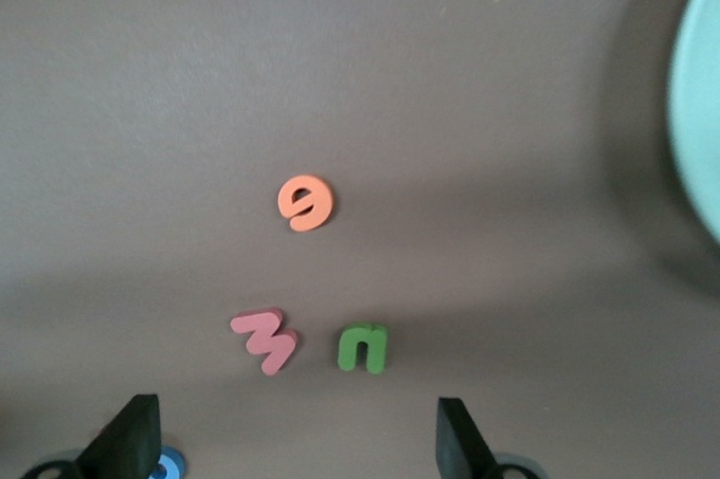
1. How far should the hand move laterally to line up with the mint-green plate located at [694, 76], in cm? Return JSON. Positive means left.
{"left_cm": -15}
